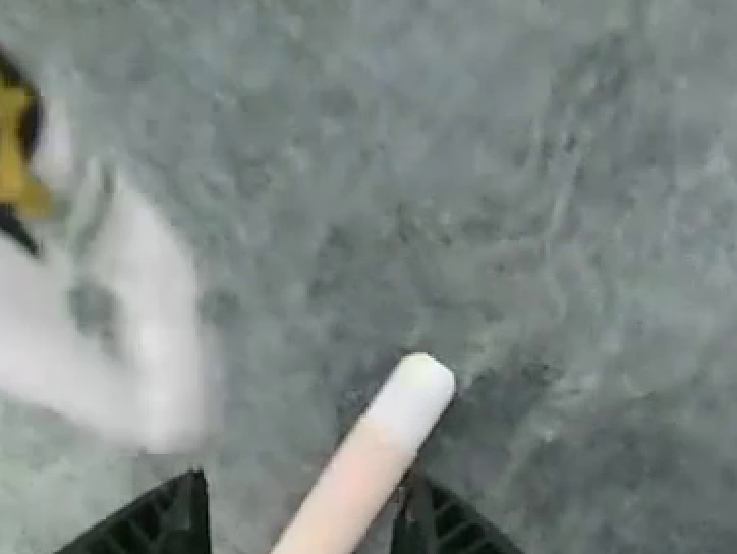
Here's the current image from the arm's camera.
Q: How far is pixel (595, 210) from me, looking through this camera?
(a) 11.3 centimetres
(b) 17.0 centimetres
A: b
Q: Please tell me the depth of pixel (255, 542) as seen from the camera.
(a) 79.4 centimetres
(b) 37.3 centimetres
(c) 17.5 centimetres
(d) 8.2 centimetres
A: c
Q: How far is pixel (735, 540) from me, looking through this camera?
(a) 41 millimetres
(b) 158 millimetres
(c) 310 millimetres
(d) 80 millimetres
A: b
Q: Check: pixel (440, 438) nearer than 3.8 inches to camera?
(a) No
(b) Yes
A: a
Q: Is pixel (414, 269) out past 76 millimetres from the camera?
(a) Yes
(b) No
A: a
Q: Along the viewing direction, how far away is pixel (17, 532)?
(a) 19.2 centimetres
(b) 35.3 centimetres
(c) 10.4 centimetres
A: a
